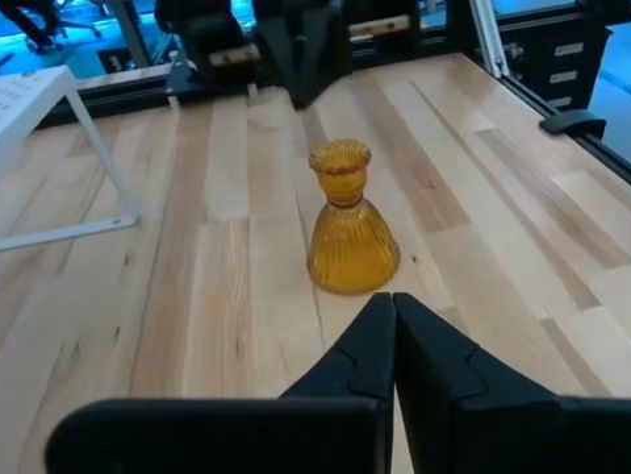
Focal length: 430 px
farther from viewpoint the spot at column 617, row 129 vs the spot at column 143, row 159: the spot at column 617, row 129
the spot at column 16, row 439 camera range: 27.0cm
true distance the spot at column 466, row 253 to the spot at column 617, row 129: 227.0cm
depth to the spot at column 510, row 183: 37.8cm
measured depth of the spot at column 466, row 253: 32.1cm
